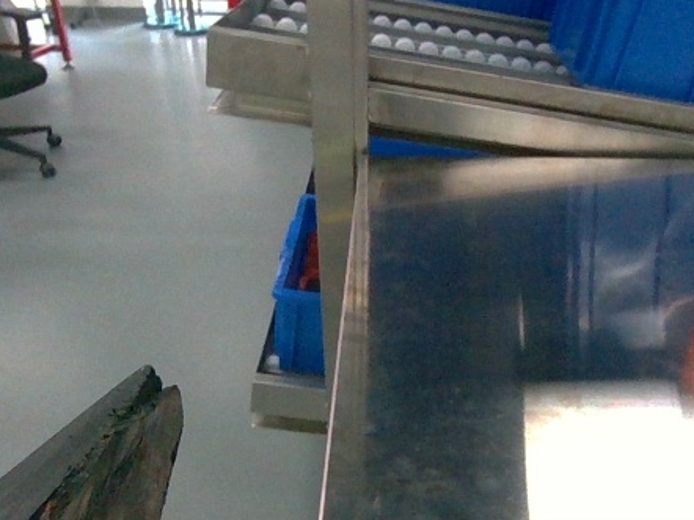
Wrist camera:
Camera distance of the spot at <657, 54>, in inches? Estimated at 30.4 in.
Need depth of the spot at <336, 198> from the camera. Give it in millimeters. The camera is 788 mm from the spot at <336, 198>.
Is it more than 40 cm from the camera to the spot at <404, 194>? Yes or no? Yes.
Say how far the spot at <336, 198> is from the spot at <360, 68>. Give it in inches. Estimated: 6.4 in.
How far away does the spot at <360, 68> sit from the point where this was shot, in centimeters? Estimated at 70.6 cm.
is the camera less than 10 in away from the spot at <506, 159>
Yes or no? No.
